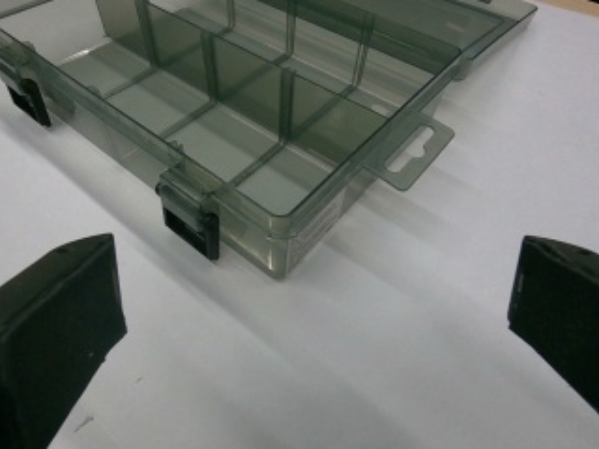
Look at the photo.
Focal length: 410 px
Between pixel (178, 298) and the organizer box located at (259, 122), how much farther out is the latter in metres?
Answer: 0.055 meters
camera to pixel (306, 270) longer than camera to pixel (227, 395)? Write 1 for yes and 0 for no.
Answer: 1
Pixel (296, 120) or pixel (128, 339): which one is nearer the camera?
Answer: pixel (128, 339)
